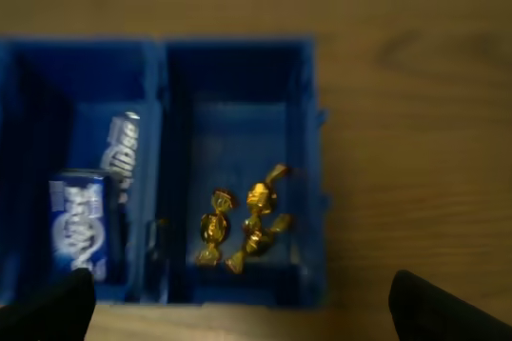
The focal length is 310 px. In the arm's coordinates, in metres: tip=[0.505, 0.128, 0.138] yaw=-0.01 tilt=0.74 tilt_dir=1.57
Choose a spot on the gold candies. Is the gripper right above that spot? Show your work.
Gold candies: pixel (258, 238)
Going straight down, the gripper lands at: (246, 259)
Error right in the picture: about 0.009 m
Error up in the picture: about 0.015 m
Picture right, in the arm's axes = (cos(yaw), sin(yaw)) = (cos(-0.01), sin(-0.01)) = (1.000, -0.010)
Picture up, in the arm's axes = (-sin(yaw), cos(yaw)) = (0.010, 1.000)
Move = error right * picture right + error up * picture up = 0.009 * (1.000, -0.010) + 0.015 * (0.010, 1.000) = (0.009, 0.015) m
Target = tip + move = (0.505, 0.128) + (0.009, 0.015) = (0.514, 0.143) m
Distance to move = sqrt(0.009^2 + 0.015^2) = 0.017 m
Lined up (within 0.02 m)? 0.017 < 0.02, so yes
